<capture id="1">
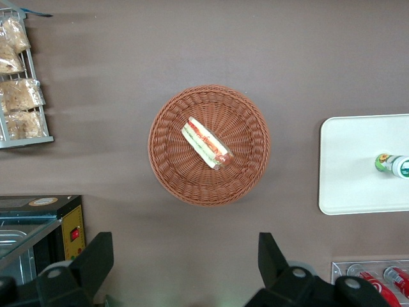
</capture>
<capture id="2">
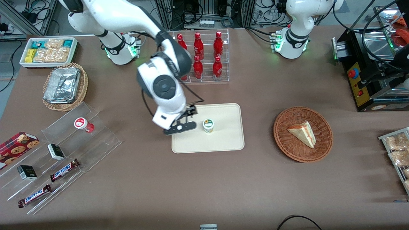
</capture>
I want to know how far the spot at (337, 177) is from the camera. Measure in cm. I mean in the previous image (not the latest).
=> 64 cm.
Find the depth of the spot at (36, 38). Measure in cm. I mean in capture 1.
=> 57 cm.
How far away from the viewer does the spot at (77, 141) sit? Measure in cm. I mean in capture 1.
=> 61 cm.
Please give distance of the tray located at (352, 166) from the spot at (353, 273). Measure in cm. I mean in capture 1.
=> 31 cm.
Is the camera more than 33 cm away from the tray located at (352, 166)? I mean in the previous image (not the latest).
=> Yes.
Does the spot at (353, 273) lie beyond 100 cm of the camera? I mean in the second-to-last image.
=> No.
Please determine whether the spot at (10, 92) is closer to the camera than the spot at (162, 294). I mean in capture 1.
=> Yes.
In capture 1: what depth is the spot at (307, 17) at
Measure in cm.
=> 58 cm.
